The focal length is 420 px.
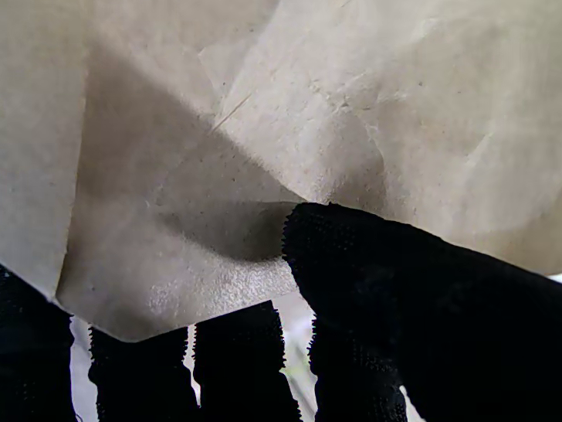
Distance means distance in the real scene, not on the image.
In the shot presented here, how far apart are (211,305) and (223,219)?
0.83 inches

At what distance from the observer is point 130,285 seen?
0.295 feet

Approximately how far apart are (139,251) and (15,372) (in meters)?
0.04

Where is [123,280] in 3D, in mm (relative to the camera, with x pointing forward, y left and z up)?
(89, 35, -15)

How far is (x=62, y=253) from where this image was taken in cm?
8.2

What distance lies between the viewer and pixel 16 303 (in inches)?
3.25

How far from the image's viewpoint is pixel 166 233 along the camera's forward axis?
9.2cm

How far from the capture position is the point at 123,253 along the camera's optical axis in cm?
8.8

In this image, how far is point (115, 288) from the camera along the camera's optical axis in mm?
88

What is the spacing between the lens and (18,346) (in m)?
0.08

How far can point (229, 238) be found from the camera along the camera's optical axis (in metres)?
0.10

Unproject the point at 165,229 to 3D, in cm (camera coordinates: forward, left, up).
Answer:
(9.2, 2.6, -0.4)

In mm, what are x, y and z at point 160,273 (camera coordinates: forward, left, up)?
(93, 27, -14)

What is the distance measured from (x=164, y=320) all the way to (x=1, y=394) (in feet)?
0.12

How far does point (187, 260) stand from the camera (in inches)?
3.75
